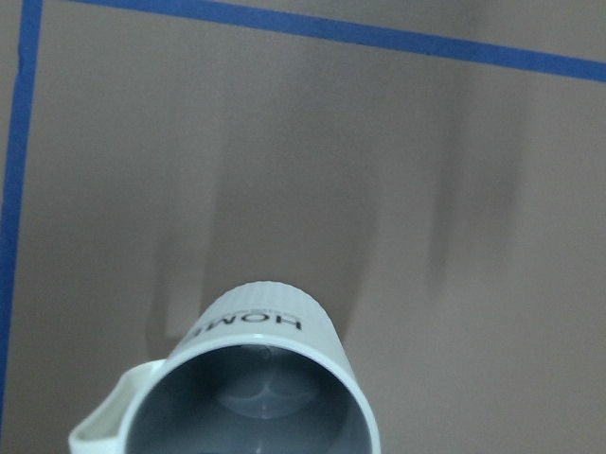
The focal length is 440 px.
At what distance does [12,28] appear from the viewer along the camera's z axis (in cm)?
21.8

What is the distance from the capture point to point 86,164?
225mm

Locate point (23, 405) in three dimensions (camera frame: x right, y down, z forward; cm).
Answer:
(-15.1, 9.7, 23.4)

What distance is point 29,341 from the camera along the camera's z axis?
0.231 m

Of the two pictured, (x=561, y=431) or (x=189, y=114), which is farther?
(x=561, y=431)

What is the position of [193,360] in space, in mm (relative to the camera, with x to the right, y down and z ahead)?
(-55, 67, 217)

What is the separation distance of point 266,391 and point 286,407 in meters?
0.013

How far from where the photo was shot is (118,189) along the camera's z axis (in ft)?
0.742

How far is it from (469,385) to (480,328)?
0.032m

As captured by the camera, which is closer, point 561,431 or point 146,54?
point 146,54

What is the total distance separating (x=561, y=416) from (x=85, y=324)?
0.266 meters

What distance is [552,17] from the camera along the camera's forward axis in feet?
0.740

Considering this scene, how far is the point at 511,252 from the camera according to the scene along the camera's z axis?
23.5 cm

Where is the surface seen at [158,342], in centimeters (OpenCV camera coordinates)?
(-7.8, 6.3, 23.3)

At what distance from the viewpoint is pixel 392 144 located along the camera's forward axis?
8.99 inches

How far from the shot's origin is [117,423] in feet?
0.560

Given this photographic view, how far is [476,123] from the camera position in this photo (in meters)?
0.229

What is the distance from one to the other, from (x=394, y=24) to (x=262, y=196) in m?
0.111

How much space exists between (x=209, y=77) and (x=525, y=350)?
0.223 m

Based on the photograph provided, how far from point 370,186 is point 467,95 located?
0.069 m
